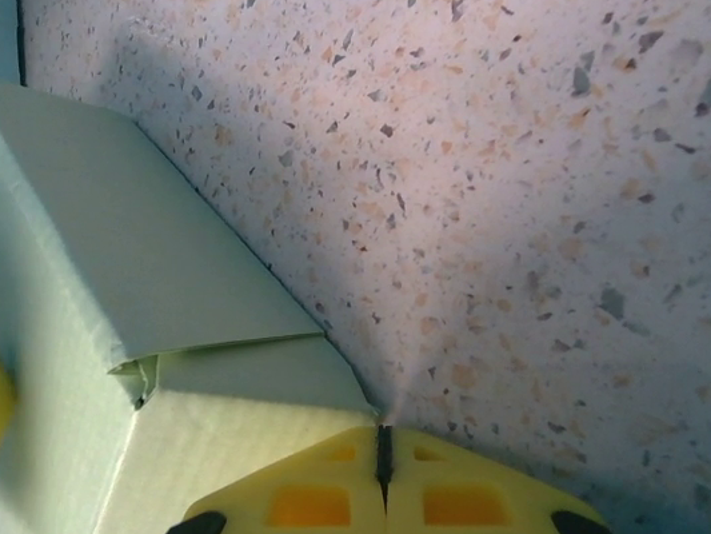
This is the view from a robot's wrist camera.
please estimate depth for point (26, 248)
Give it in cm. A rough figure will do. approx. 10 cm
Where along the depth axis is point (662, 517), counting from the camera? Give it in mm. approx. 66 mm
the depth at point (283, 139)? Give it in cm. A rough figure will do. approx. 11 cm
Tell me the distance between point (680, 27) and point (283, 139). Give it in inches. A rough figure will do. approx. 3 in
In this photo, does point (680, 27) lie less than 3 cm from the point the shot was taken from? nope
